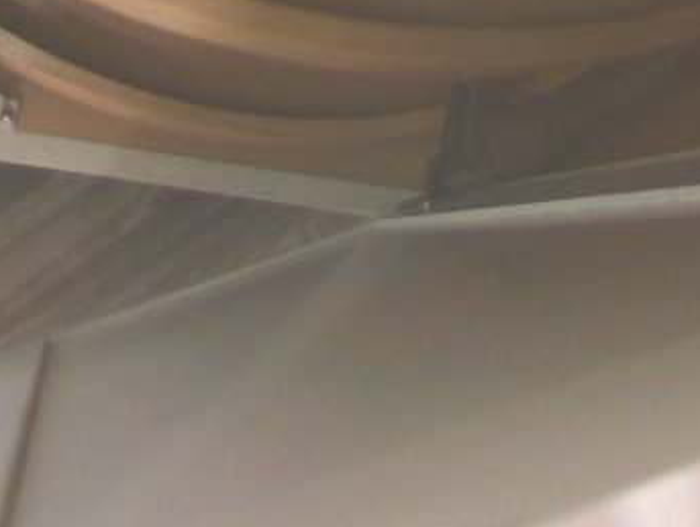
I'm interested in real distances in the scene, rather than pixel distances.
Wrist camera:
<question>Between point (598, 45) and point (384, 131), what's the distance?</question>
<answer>309 millimeters</answer>
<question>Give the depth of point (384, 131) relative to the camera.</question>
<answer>795 millimeters</answer>
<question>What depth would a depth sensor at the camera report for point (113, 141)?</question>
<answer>808 millimeters</answer>
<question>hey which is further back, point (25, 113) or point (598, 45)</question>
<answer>point (25, 113)</answer>
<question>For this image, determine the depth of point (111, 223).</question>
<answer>895 millimeters</answer>
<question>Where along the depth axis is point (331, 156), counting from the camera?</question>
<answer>828 millimeters</answer>
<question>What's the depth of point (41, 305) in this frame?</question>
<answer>887 millimeters</answer>
